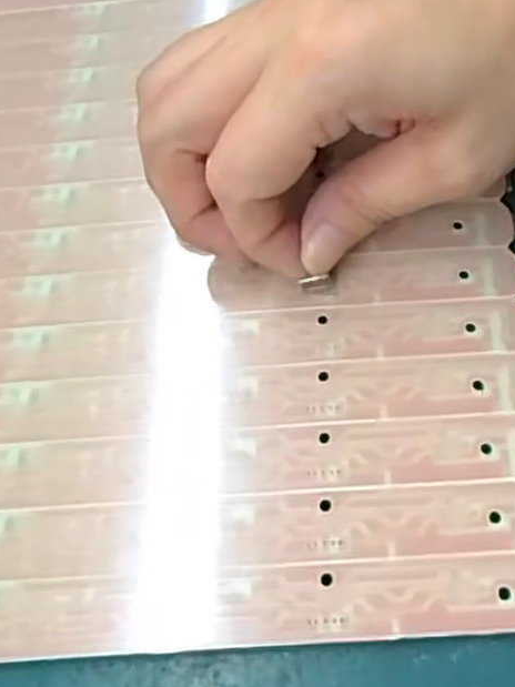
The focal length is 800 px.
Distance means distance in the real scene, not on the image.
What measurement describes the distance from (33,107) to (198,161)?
0.345ft

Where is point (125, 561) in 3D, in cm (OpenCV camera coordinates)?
(-3.1, 5.2, 22.2)

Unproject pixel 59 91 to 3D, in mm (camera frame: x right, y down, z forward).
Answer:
(-71, -92, 291)

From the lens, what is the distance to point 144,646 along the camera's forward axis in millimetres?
213

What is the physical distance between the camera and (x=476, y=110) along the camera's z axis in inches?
7.37

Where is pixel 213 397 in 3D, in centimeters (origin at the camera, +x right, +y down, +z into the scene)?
(-1.1, 1.4, 23.4)

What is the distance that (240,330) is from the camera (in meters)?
0.240

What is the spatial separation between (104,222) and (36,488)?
0.271 feet

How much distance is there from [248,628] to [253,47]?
5.55 inches

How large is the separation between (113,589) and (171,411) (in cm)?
4.5

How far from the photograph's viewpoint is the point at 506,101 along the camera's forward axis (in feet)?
0.613

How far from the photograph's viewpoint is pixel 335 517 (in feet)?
0.706

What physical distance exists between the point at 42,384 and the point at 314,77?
4.76 inches

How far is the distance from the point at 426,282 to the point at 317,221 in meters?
0.039

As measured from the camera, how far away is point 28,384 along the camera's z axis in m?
0.247

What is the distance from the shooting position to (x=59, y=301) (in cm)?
25.7

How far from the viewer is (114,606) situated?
218 mm

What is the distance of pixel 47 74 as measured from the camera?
0.297 m
